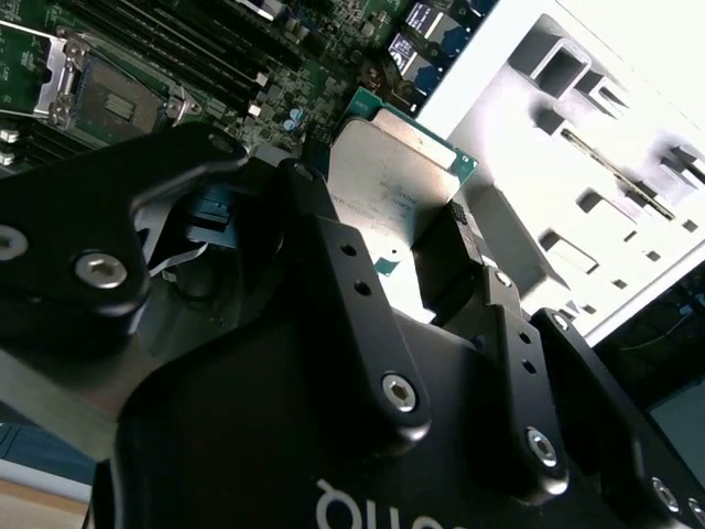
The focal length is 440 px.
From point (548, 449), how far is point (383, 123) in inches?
3.93

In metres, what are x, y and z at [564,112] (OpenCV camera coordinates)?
(0.168, -0.117, 0.339)

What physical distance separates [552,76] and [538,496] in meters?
0.311

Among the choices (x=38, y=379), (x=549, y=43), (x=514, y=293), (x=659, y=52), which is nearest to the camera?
(x=38, y=379)

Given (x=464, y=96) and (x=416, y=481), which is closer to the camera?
(x=416, y=481)

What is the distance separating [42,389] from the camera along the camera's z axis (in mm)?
61

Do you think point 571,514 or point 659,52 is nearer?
point 571,514

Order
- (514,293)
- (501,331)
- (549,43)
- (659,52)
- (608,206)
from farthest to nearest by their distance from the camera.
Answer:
1. (608,206)
2. (659,52)
3. (549,43)
4. (514,293)
5. (501,331)

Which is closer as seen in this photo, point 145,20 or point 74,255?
point 74,255

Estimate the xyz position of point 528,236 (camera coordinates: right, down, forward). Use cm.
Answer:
(12.4, -1.9, 30.5)

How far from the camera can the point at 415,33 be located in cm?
29.4

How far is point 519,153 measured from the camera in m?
0.358

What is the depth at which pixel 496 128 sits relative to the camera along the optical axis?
0.347 metres

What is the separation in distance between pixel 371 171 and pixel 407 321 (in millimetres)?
65

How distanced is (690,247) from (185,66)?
0.473 meters

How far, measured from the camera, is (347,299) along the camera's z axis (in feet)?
0.258

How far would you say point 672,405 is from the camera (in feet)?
4.361

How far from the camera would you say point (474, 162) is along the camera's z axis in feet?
0.475

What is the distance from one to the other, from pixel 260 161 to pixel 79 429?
0.080 metres

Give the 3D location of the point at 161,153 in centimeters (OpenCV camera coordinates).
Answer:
(-4.0, -2.3, 9.2)

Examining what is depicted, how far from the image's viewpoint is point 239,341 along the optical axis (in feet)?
0.236

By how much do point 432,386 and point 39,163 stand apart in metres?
0.384

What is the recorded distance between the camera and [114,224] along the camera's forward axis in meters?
0.072
